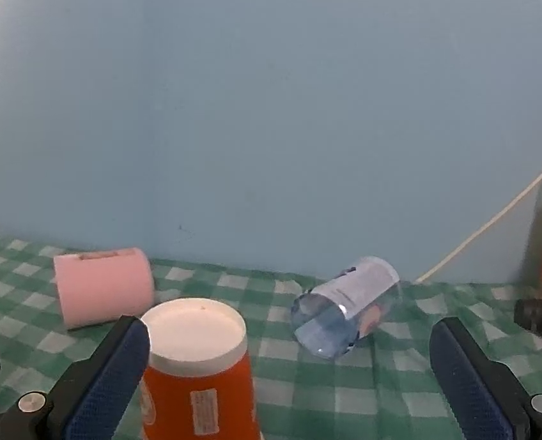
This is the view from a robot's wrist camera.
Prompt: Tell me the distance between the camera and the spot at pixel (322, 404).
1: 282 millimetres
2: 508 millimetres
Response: 1

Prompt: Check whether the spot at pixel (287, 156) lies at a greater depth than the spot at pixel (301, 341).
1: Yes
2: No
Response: 1

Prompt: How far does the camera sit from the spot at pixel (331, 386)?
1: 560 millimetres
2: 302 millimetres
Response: 2

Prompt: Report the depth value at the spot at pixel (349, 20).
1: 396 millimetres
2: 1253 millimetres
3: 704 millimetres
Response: 1

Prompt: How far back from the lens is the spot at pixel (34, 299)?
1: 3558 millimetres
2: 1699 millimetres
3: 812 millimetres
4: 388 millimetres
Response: 4

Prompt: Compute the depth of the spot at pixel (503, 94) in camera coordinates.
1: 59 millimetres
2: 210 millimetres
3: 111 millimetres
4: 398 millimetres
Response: 4

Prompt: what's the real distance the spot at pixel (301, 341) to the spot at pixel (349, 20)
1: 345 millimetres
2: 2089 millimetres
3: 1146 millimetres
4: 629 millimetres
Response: 1

